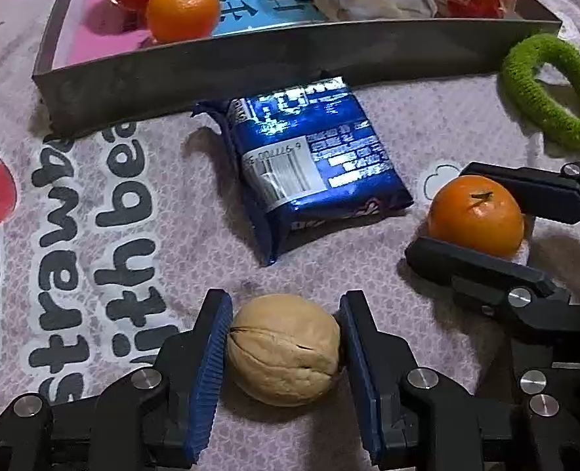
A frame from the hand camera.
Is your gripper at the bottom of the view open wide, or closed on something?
Closed on something

Can you tell me which is farther away, the blue snack packet located at [319, 166] or the grey tray located at [296, 61]?
The grey tray.

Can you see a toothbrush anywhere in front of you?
No, there isn't one.

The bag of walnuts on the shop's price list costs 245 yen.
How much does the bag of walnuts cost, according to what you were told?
245 yen

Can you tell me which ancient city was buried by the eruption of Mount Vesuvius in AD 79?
Pompeii was buried by the eruption of Mount Vesuvius in AD 79.

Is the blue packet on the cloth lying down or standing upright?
The blue packet is lying down on the cloth.

